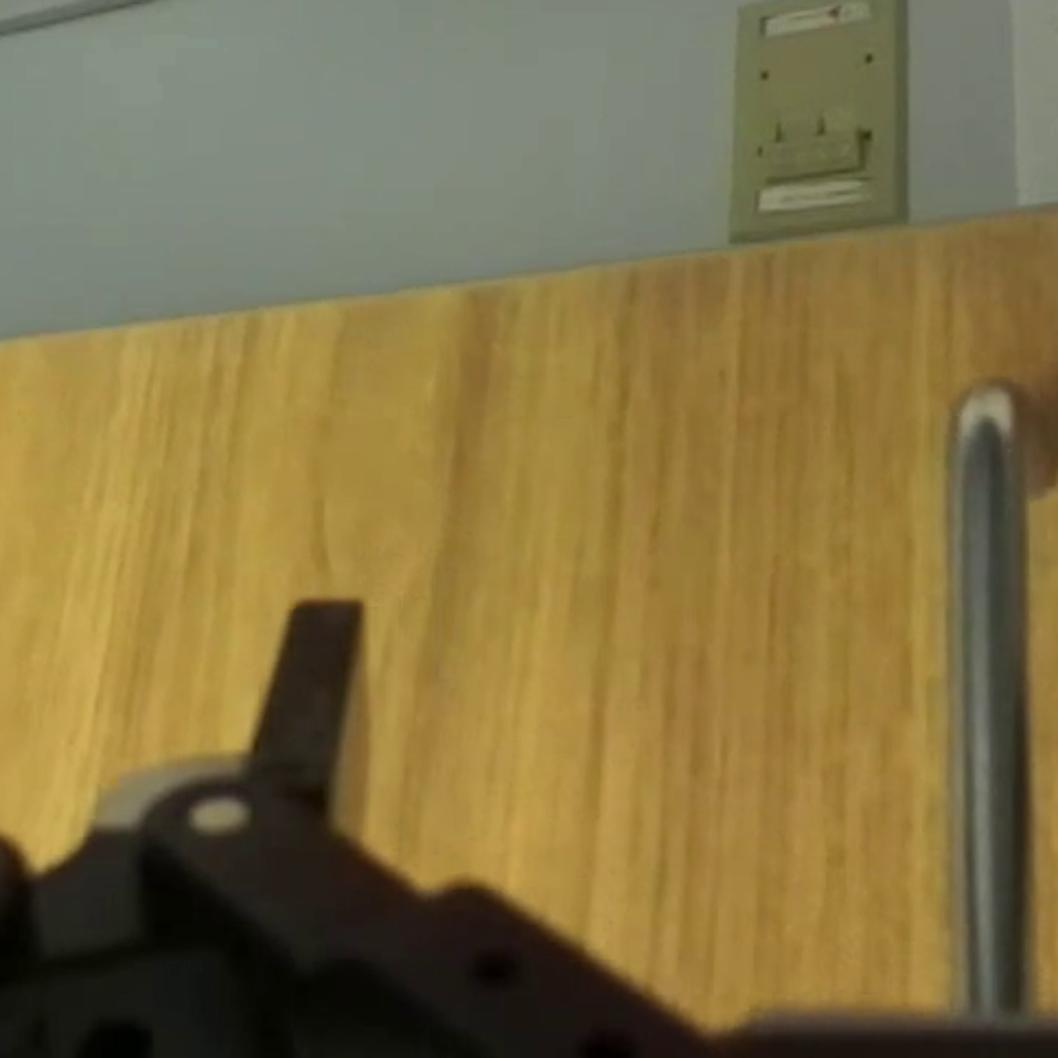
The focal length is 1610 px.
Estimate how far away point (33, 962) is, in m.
0.109
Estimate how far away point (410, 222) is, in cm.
75.3
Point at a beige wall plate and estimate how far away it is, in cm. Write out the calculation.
Location: (824, 38)
Opposite edges: (734, 109), (903, 109)
Size in the image = 903 - 734 = 169 px
Actual size ≈ 7.0 cm
Distance = focal length * actual size / size in the image = 1610 * 7.0 / 169 = 66.7 cm
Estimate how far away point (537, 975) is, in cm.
9.1
